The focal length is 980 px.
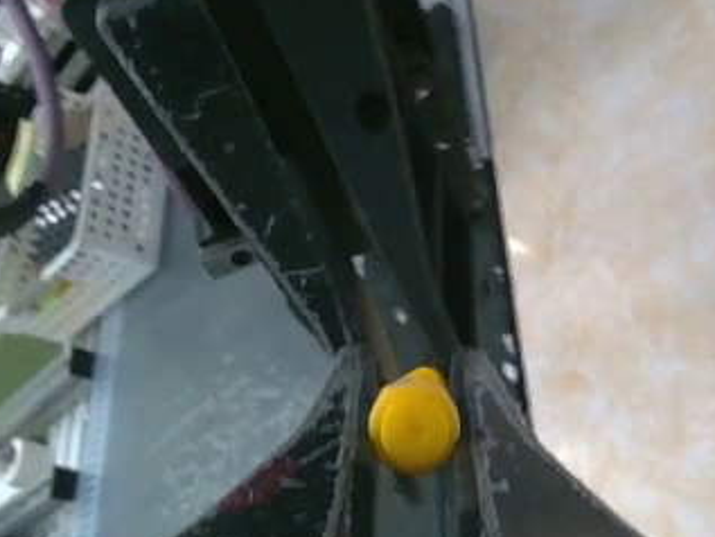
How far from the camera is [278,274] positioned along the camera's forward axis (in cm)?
21.0

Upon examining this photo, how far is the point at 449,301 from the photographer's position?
21.4 centimetres

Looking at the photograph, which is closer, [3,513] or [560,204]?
[560,204]

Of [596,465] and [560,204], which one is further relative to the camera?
[560,204]

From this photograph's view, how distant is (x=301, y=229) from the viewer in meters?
0.206

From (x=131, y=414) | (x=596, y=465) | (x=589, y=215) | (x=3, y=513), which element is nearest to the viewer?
(x=596, y=465)

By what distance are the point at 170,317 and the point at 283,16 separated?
69.0 cm

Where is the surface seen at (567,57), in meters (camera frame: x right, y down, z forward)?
(0.125, -0.125, 0.566)

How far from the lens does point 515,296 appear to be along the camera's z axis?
534mm

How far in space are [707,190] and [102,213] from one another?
59.2cm

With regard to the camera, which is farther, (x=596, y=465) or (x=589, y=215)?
(x=589, y=215)

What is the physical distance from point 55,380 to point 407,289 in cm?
82.2

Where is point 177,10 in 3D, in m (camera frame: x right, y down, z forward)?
(-0.035, -0.050, 0.192)

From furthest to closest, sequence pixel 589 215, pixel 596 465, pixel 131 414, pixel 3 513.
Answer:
pixel 3 513 > pixel 131 414 > pixel 589 215 > pixel 596 465

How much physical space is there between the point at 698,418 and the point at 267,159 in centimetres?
28.4

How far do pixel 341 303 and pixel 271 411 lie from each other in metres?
0.489

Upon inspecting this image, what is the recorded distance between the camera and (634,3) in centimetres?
53.5

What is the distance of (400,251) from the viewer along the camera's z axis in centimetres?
20.0

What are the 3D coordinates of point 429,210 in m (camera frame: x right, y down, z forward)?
(0.016, -0.013, 0.211)

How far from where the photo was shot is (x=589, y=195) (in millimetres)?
514

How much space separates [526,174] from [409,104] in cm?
36.5

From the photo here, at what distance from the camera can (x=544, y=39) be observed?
58.9 cm

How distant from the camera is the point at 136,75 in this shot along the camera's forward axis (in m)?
0.198
